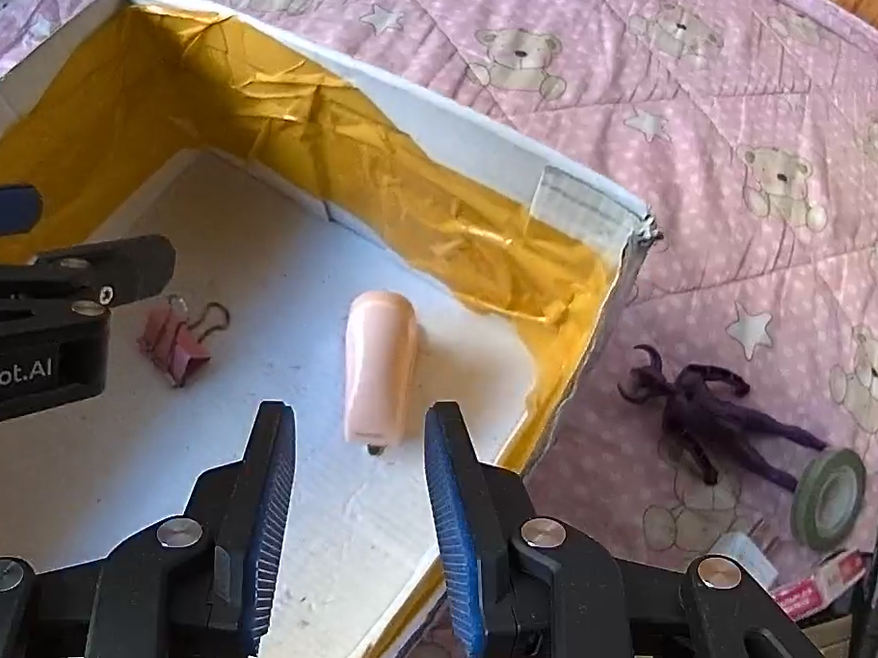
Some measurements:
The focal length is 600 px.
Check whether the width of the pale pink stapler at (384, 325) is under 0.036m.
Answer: yes
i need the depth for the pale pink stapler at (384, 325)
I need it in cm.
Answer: Around 22.0cm.
